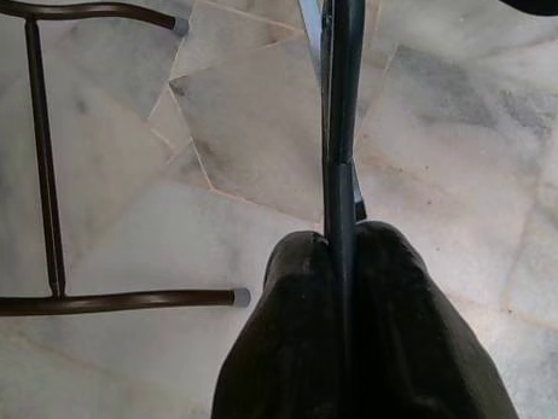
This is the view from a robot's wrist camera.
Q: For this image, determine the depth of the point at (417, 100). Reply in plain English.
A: It's about 29.5 in away.
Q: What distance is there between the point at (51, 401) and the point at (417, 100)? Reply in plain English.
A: roughly 26.8 in
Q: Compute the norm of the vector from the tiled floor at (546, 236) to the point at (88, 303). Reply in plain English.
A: It's about 24.1 in.
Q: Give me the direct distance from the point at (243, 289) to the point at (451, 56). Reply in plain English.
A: It comes to 19.3 in.
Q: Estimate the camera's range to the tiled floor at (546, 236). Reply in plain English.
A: It's roughly 26.3 in from the lens.
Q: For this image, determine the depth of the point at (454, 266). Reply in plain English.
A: Around 26.3 in.
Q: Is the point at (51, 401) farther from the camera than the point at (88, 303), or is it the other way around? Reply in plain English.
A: The point at (51, 401) is deeper.
